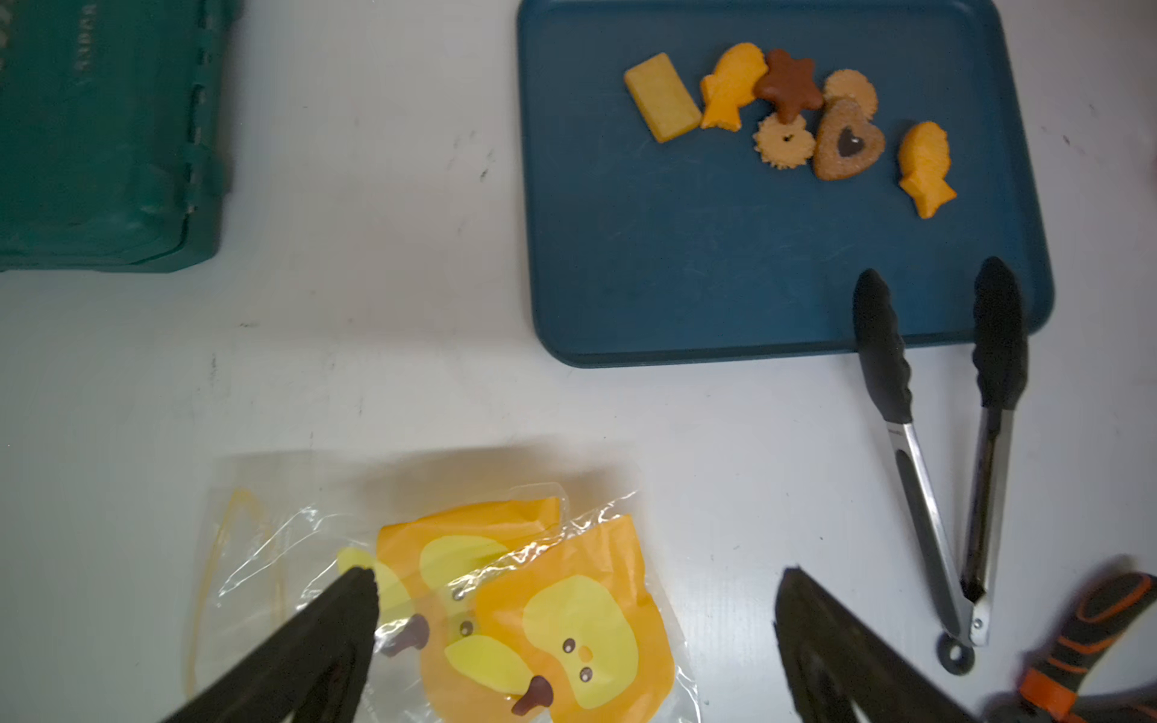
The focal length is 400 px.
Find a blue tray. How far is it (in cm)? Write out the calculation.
Pixel: (701, 254)
Edges: (524, 185), (1028, 159)
Apparent size = √((1028 - 524)² + (185 - 159)²) = 505 px
Actual size ≈ 38.0 cm
Distance from the camera = focal length · actual size / apparent size = 400 · 38.0 / 505 = 30.1 cm
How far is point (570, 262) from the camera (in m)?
0.277
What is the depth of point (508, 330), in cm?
27.2
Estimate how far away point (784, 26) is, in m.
0.309
